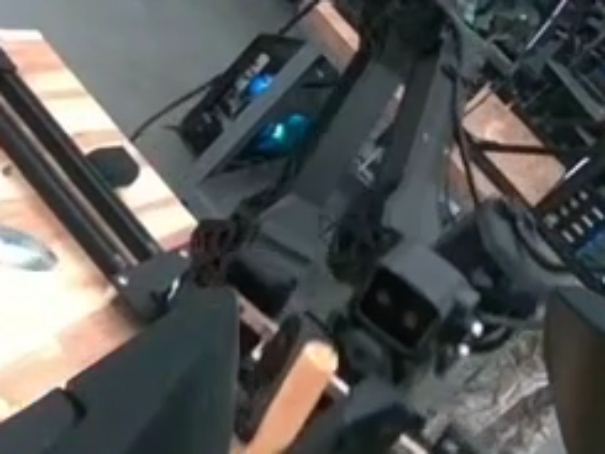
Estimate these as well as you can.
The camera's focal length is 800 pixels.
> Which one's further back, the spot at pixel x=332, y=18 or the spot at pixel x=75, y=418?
The spot at pixel x=332, y=18.
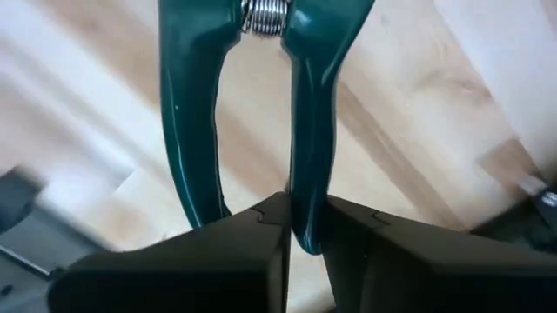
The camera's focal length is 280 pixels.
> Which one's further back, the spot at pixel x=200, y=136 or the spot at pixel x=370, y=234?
The spot at pixel x=200, y=136.
